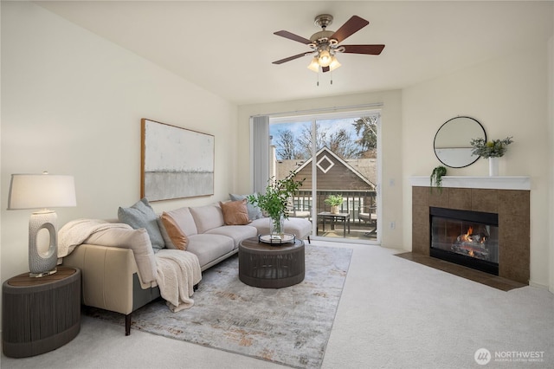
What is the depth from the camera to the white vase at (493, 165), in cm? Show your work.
Edges: (493, 157), (493, 176)
Physical span parallel to the image plane: about 23.7 cm
Span in pixels = 176 - 157 = 19 px
Focal length: about 270 px
Distance from the camera = focal length * physical span / span in pixels = 270 * 23.7 / 19 = 336.8 cm
